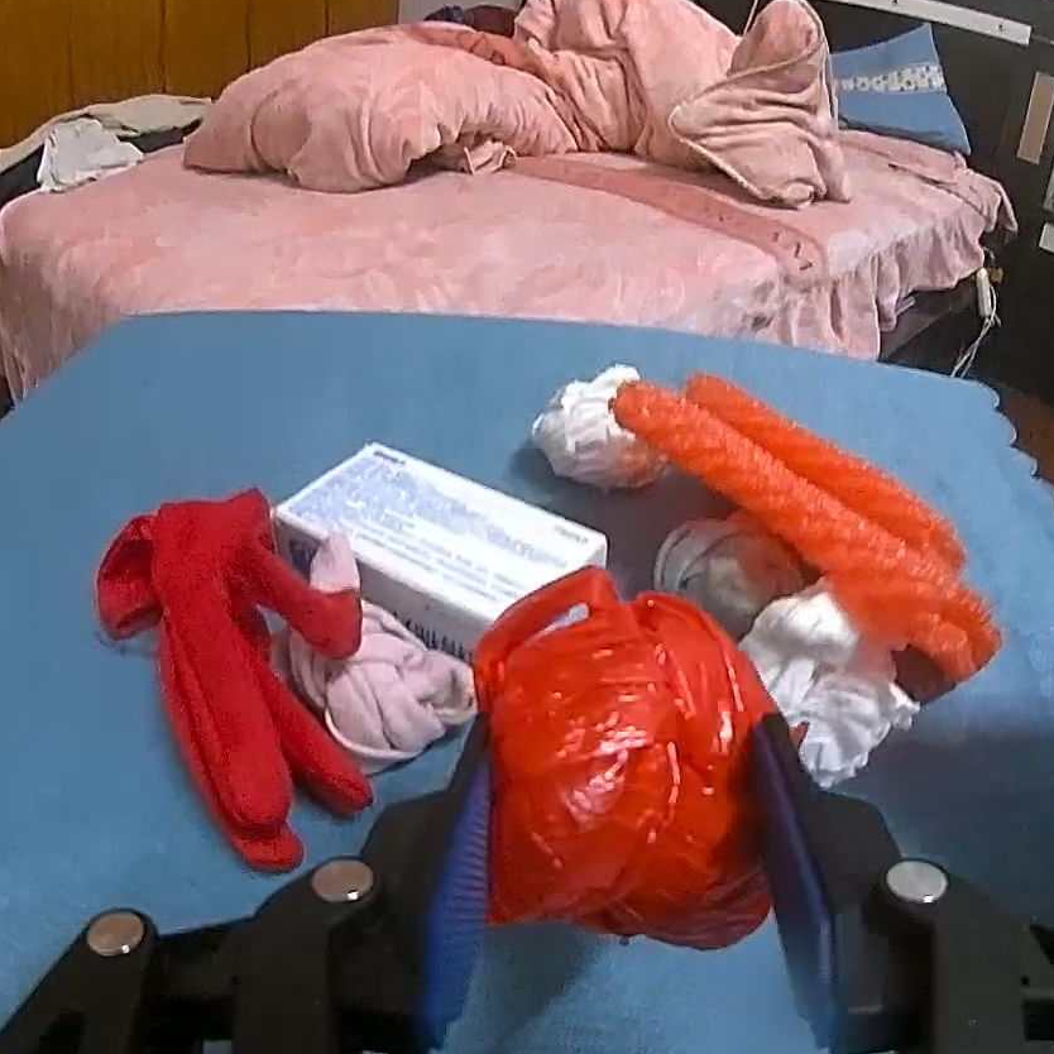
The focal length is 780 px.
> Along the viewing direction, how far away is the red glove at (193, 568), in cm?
Around 20.6 cm
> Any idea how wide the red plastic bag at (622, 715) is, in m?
Around 0.036 m
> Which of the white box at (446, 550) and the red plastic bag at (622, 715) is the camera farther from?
The white box
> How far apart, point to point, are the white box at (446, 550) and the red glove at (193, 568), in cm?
Around 8.0 cm
